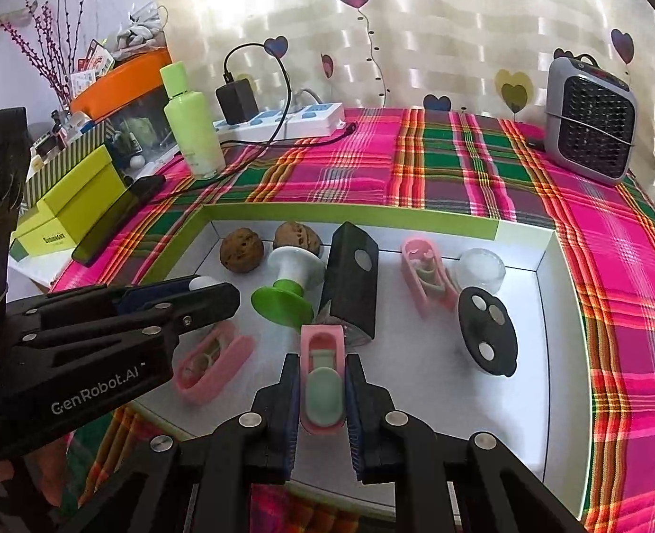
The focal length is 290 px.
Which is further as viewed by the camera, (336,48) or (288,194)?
(336,48)

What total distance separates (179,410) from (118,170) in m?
0.537

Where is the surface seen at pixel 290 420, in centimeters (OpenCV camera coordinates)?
(-1.1, 4.5, 7.7)

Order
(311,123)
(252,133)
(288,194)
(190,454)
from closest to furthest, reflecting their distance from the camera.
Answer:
(190,454) < (288,194) < (311,123) < (252,133)

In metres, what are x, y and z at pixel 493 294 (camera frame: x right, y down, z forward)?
(0.089, 0.013, 0.137)

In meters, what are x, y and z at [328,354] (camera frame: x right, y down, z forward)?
(0.000, 0.035, 0.112)

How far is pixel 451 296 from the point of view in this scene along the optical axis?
0.451ft

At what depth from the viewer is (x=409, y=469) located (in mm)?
54

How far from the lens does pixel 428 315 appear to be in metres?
0.146

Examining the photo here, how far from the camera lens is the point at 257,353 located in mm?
150

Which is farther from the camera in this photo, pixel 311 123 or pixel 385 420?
pixel 311 123

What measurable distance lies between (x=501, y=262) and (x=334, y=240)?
9.6cm

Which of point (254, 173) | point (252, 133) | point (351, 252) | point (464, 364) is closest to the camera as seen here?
point (464, 364)

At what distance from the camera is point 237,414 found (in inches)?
4.99

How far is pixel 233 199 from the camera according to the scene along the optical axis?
0.271 metres

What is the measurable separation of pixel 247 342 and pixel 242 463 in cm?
9.1

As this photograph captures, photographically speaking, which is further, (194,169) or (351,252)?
(194,169)

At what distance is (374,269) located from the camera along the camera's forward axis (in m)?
0.160

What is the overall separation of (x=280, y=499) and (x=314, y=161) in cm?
29.1

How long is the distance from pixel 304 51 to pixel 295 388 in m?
0.525

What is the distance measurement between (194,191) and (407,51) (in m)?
0.370

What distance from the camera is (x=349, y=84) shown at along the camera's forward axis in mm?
417

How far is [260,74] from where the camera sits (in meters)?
0.455
